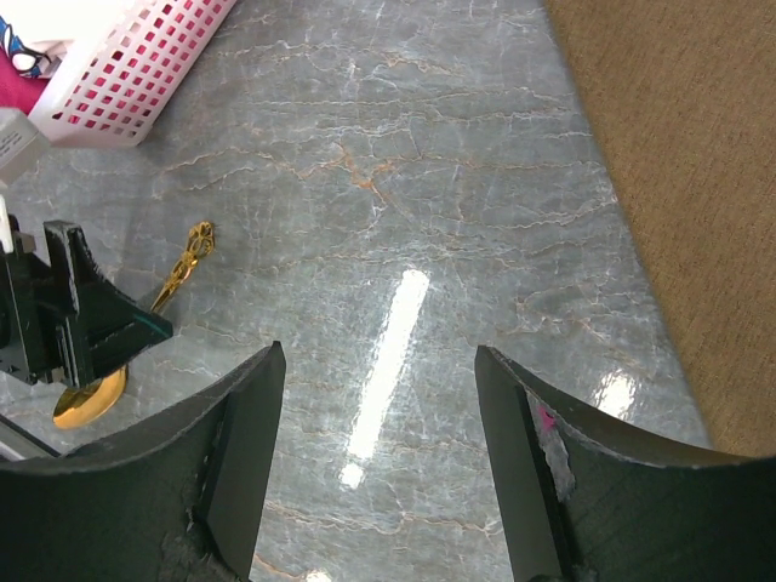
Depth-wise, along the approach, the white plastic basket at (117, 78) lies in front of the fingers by 227 millimeters.
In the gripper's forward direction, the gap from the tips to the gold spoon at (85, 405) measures 93 millimeters.
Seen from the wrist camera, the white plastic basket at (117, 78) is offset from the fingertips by 173 millimeters left.
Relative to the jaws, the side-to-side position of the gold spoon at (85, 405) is 234 millimeters left.
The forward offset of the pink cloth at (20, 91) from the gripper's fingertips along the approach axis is 234 millimeters.
